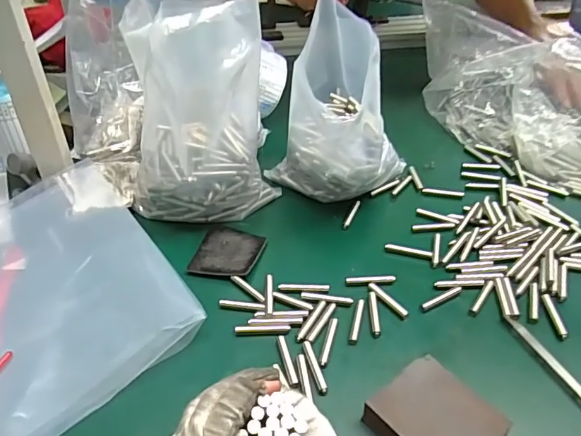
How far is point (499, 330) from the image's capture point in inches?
17.36

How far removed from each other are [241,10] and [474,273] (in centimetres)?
36.4

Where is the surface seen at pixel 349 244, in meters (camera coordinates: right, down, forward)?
(0.064, 0.029, 0.537)

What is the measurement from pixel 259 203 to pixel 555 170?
1.263ft

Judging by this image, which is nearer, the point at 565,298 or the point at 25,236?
the point at 565,298

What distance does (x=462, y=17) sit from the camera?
2.669 ft

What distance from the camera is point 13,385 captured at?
386mm

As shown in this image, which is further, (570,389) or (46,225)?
(46,225)

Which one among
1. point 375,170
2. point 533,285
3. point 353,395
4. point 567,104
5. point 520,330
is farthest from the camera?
point 567,104

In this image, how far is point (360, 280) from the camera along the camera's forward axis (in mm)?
482

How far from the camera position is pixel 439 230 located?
544mm

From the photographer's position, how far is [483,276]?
486 mm

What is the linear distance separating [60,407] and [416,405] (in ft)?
0.878

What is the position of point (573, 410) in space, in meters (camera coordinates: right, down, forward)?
(0.221, 0.151, 0.380)

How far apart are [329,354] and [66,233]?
0.302 meters

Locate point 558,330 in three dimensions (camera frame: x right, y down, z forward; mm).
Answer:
(241, 101, 437)

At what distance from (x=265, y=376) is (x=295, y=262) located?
20.3 centimetres

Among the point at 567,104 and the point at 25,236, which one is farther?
the point at 567,104

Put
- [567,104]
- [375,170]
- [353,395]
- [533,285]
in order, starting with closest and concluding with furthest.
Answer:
[353,395] < [533,285] < [375,170] < [567,104]

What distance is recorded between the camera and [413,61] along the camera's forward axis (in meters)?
1.056

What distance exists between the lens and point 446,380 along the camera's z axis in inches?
14.71

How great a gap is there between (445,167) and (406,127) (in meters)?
0.499

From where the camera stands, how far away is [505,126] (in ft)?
2.281
